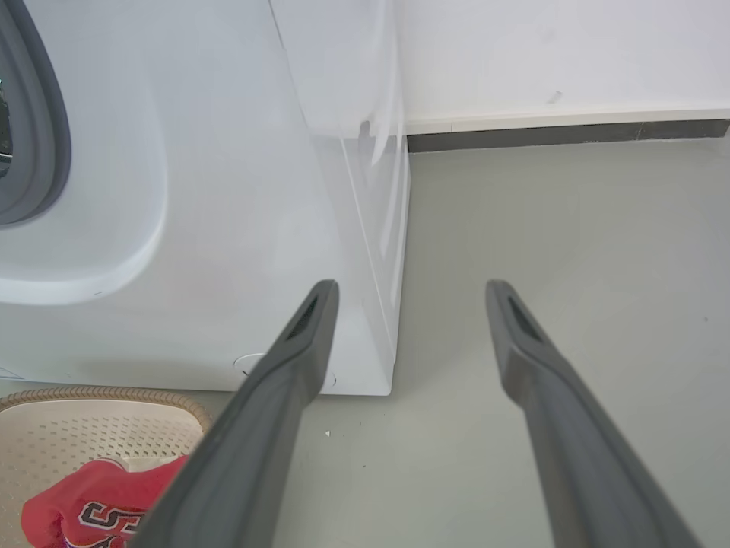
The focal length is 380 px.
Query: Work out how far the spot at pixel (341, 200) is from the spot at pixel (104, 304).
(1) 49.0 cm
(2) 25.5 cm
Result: 2
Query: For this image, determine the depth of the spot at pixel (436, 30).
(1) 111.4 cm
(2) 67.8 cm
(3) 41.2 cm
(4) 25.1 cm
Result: 2
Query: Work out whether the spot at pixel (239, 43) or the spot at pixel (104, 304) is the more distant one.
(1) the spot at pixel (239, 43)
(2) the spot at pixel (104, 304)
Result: 2
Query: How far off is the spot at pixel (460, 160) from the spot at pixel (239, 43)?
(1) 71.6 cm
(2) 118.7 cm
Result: 1
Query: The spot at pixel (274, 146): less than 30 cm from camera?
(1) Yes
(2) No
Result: 1
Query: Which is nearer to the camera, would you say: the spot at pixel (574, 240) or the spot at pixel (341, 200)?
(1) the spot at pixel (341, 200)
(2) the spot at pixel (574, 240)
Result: 1
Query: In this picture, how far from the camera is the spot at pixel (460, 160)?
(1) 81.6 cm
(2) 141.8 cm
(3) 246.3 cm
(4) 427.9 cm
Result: 1
